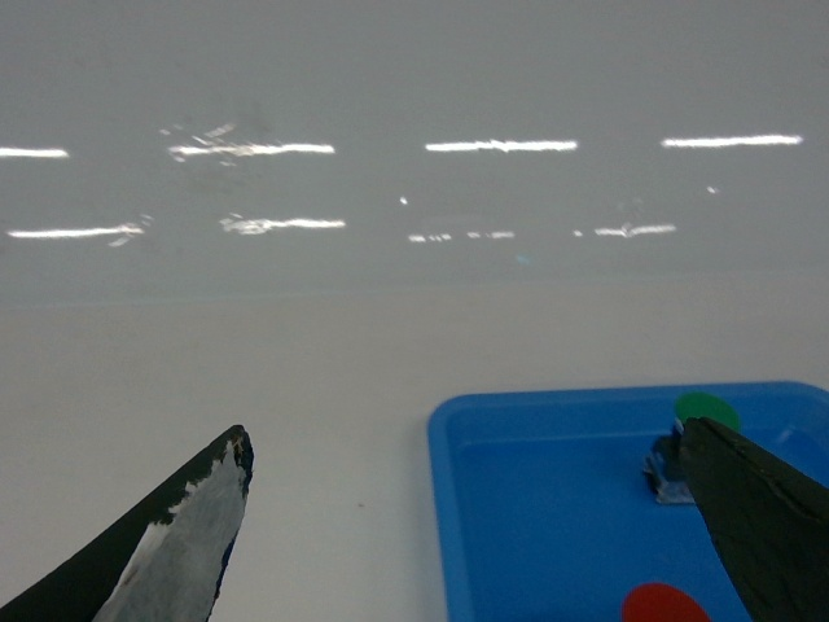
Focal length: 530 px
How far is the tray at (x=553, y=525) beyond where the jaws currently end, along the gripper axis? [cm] 15.0
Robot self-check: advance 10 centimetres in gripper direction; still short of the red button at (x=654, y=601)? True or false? false
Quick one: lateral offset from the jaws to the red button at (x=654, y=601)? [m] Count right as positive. 0.092
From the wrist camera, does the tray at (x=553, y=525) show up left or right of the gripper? right
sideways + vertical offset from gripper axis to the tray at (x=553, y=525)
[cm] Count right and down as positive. (7.6, 21.4)
